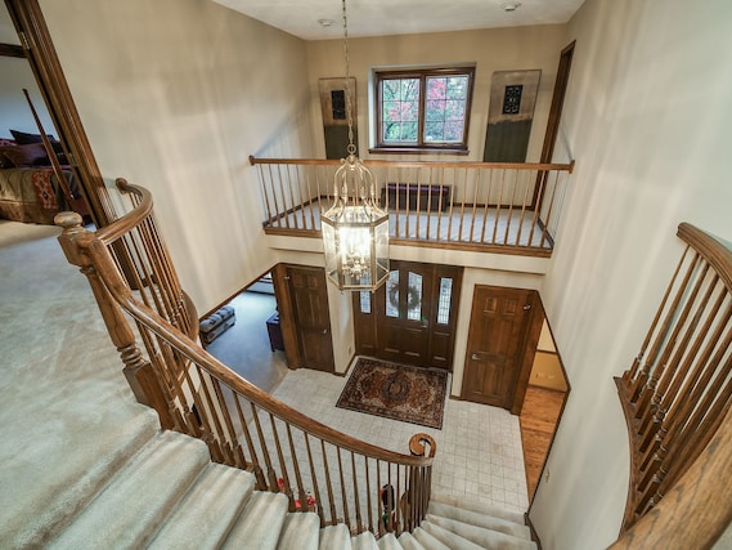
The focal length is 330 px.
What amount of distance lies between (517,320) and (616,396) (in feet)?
8.27

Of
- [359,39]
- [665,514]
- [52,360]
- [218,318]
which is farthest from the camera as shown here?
[218,318]

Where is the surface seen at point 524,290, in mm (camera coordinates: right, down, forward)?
(1976, 192, 3980)

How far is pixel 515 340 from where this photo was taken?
14.2 ft

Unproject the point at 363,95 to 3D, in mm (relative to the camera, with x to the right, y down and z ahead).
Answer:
(-24, -2661, 4882)

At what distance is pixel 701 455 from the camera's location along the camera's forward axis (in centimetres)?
53

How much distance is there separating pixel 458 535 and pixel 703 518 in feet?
10.0

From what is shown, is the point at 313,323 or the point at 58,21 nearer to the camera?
the point at 58,21

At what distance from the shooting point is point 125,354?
1.55 metres

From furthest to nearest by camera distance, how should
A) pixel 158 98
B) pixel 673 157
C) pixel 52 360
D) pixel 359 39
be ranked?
pixel 359 39 > pixel 158 98 > pixel 52 360 > pixel 673 157

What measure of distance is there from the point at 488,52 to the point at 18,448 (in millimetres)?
5504

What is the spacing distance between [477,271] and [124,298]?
3623 millimetres

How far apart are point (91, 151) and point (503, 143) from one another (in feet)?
14.8

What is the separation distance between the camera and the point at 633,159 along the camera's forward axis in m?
1.80

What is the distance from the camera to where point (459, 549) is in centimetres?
252

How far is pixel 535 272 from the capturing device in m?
3.57

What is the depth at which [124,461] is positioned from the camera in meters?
1.48

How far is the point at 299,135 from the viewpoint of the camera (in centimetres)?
502

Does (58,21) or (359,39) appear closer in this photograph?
(58,21)

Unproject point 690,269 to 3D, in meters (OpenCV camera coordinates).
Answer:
(1.24, -0.02, 1.19)

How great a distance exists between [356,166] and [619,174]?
1.64 m

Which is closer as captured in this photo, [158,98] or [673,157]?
[673,157]

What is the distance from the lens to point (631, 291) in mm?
1723
